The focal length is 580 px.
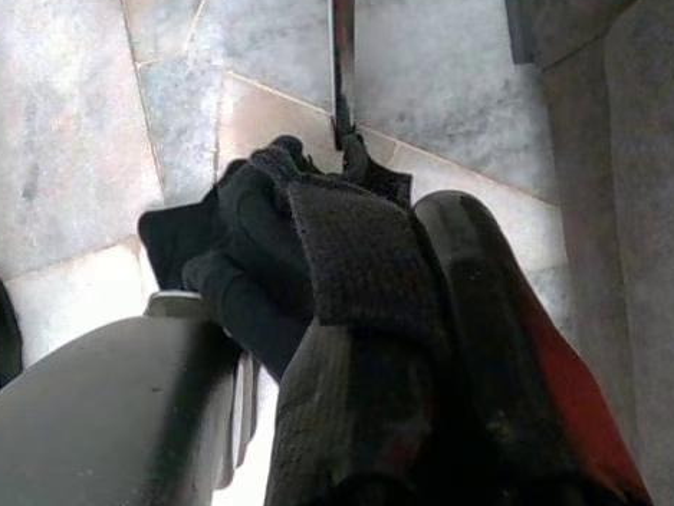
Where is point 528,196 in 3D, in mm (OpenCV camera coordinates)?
(213, -64, 658)

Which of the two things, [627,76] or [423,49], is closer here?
[627,76]

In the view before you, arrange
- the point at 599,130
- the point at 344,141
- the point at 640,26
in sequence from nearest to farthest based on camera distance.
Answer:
the point at 640,26
the point at 599,130
the point at 344,141

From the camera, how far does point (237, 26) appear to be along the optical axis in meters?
0.61

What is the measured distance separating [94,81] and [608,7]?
48.5 centimetres

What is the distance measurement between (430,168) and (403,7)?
0.573 ft

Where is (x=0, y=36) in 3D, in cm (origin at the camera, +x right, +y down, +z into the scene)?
(-34.8, -22.4, 59.5)

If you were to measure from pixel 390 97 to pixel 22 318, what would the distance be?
0.46 metres

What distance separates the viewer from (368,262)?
6.7cm

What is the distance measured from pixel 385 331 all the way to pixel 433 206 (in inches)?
1.10

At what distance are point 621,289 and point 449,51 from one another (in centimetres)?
31.8

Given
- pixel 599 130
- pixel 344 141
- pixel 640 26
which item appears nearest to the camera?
pixel 640 26

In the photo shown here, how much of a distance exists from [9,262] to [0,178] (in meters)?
0.09

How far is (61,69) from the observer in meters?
0.60

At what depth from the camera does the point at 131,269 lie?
0.62 metres

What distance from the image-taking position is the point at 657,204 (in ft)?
1.18

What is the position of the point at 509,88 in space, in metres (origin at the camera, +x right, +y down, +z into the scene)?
(0.189, -0.181, 0.647)

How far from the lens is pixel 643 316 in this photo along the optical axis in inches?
15.62

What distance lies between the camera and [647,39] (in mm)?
349

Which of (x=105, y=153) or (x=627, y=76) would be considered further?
(x=105, y=153)

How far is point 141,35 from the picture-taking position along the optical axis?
23.91 inches

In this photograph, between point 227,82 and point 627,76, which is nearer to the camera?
point 627,76

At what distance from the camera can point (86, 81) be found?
605 millimetres
